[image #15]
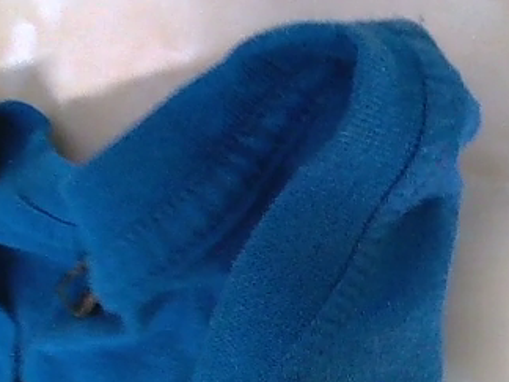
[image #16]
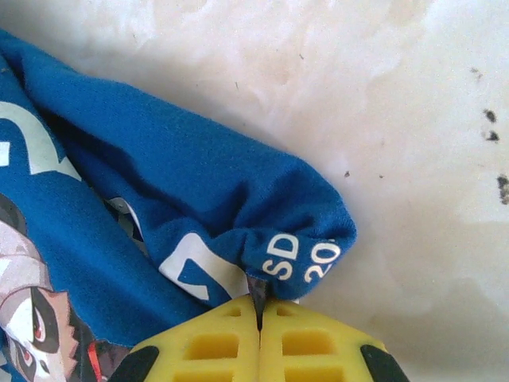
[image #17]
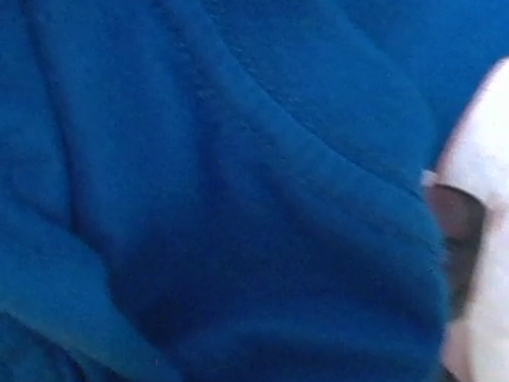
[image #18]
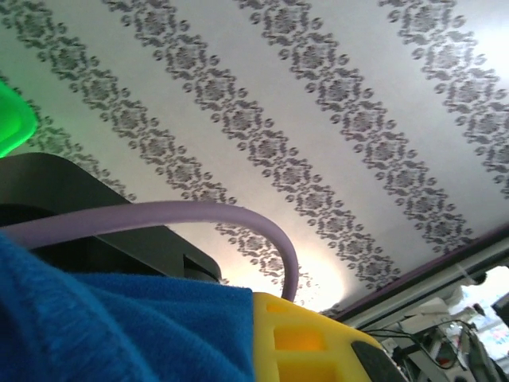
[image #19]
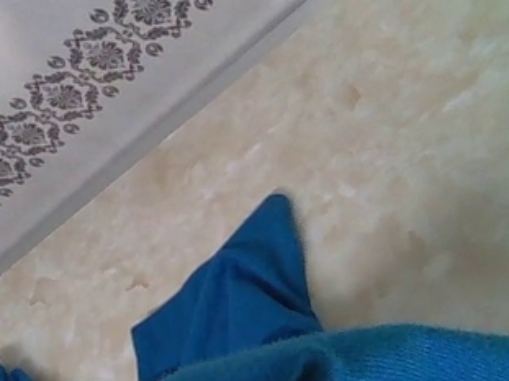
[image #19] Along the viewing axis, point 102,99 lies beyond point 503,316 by 24.4 cm.
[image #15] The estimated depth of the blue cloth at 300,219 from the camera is 10.2 cm.
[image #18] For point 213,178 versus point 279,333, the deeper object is point 213,178.
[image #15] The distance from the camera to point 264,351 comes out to 9.7 cm.
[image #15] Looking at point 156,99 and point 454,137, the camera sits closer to point 454,137.
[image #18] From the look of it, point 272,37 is 42.3 cm from the camera.
